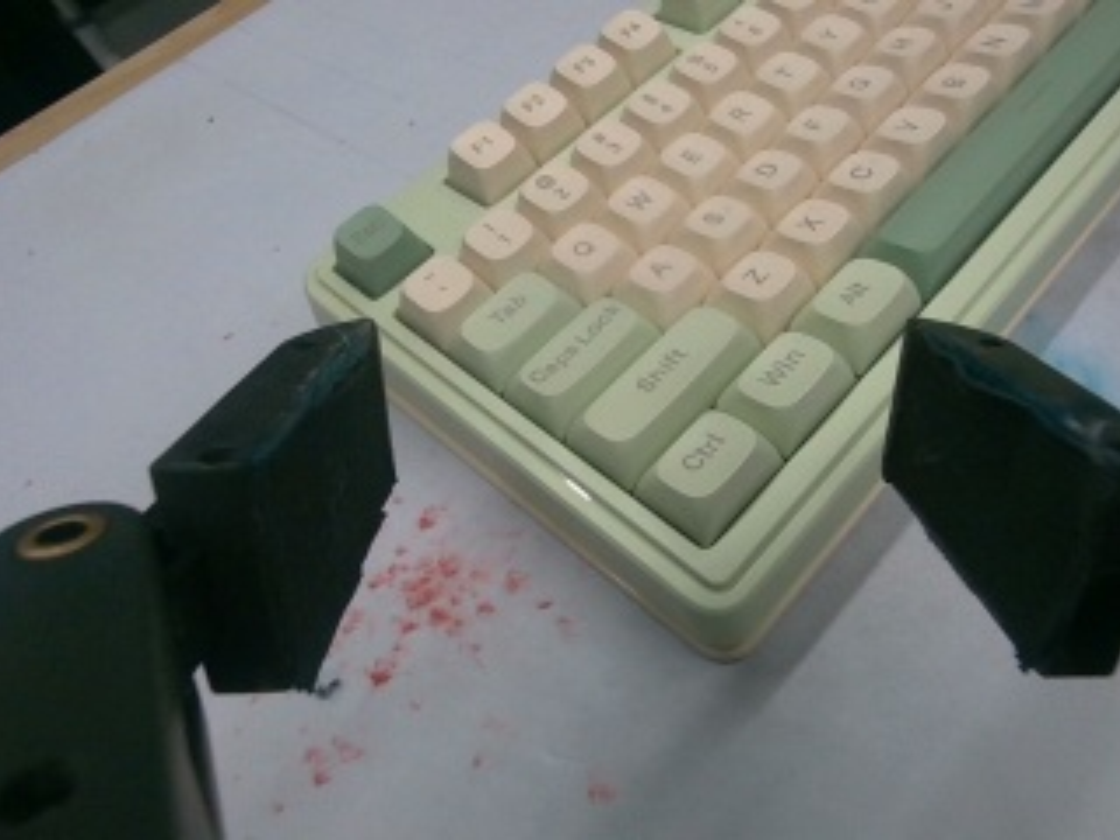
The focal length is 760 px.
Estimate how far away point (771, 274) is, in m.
0.16
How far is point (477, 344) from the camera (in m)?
0.16
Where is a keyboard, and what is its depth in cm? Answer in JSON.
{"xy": [775, 176], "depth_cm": 17.4}
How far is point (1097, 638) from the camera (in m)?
0.08
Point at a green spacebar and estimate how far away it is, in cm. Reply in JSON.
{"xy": [953, 208], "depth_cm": 15.9}
